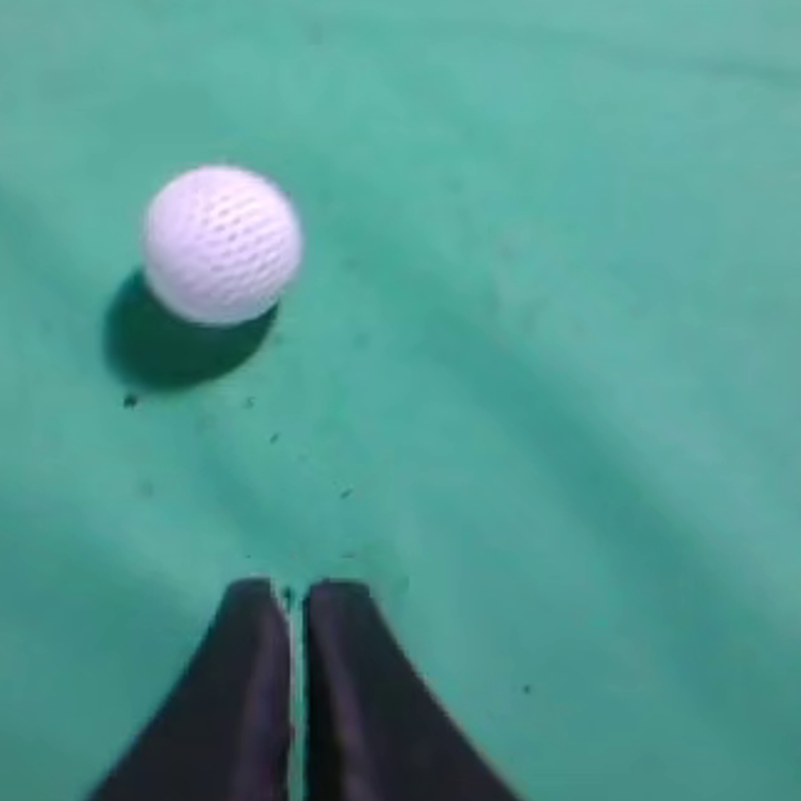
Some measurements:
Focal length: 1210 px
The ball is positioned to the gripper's left.
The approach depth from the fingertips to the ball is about 0.17 m.
